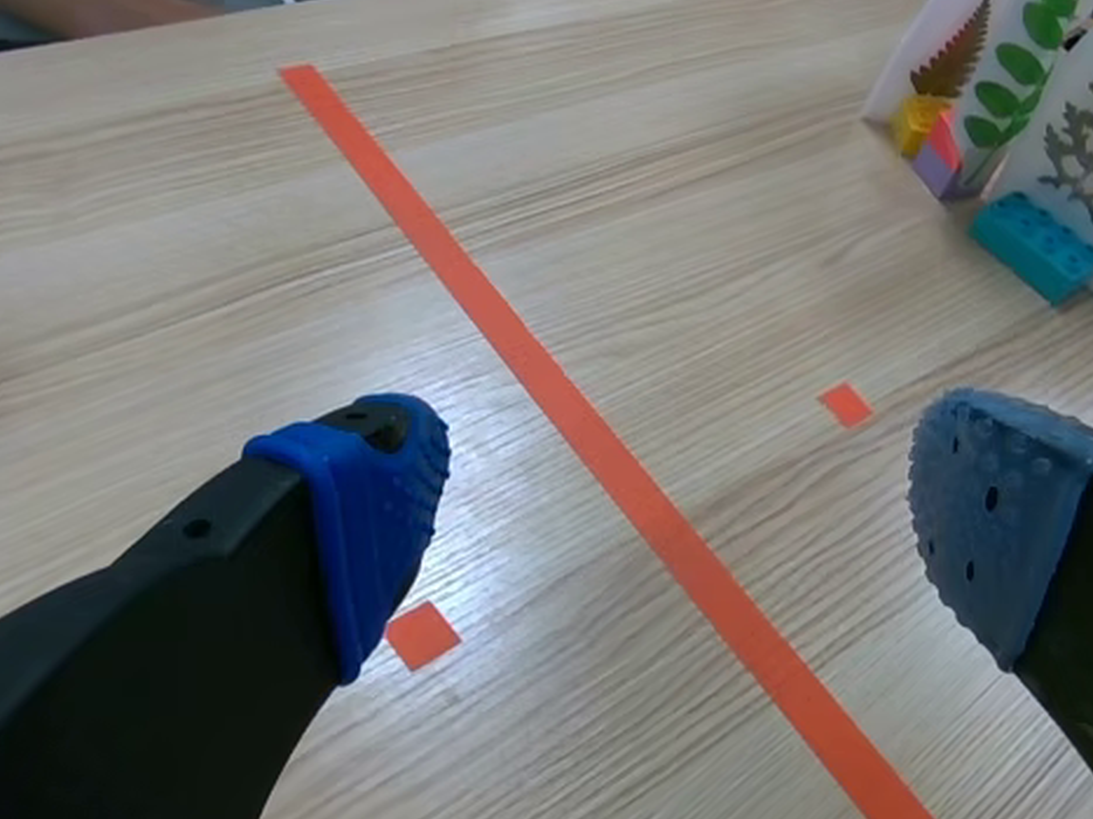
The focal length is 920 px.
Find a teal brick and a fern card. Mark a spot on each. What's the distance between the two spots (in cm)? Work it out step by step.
Teal brick: pixel (1037, 246), depth ≈ 49.6 cm
Fern card: pixel (951, 52), depth ≈ 52.6 cm
Offset across the image ≈ 12.2 cm
Depth offset = 52.6 − 49.6 = 3.0 cm
Total distance = √(offset across the image² + depth offset²) = √(12.2² + 3.0²) = 12.6 cm
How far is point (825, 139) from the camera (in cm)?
56.2
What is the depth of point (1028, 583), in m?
0.103
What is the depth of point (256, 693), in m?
0.092
